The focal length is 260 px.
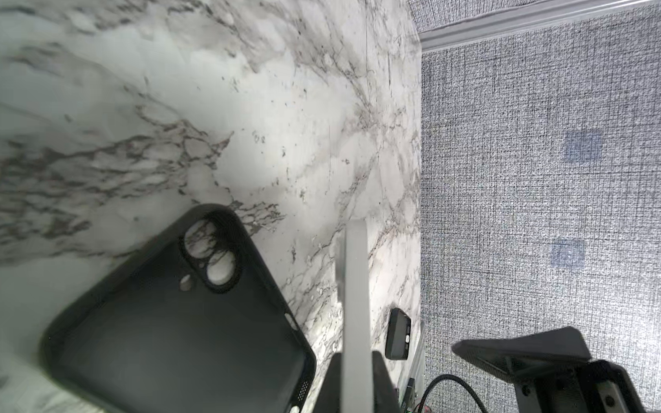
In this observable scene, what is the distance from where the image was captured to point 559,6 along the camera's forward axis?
540mm

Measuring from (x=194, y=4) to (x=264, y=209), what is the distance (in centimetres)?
9.5

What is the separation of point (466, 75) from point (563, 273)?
1.680 ft

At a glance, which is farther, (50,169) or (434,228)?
(434,228)

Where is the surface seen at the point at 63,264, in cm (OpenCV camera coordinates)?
(-8.1, 1.7, 8.6)

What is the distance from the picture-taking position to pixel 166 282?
0.110 metres

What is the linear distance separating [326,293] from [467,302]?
629mm

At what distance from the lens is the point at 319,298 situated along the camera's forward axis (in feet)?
0.720

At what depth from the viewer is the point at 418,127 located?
60.2 centimetres

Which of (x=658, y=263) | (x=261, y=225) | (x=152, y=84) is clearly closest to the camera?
(x=152, y=84)

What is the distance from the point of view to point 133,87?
4.07 inches

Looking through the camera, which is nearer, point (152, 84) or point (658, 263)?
point (152, 84)

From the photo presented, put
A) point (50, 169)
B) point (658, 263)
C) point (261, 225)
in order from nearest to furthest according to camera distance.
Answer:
point (50, 169)
point (261, 225)
point (658, 263)

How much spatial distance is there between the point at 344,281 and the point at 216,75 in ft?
0.373

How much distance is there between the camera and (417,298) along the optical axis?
2.102 ft

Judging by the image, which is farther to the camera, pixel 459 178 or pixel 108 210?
pixel 459 178

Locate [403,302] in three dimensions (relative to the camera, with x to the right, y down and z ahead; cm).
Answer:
(14.3, 17.6, 49.5)

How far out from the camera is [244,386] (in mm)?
147

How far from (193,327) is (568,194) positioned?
2.507 ft

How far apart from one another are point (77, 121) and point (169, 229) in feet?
0.137

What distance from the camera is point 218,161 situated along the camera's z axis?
0.441 feet

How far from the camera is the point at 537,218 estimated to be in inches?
23.71

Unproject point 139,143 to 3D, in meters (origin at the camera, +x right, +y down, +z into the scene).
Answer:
(-0.070, -0.021, 0.105)
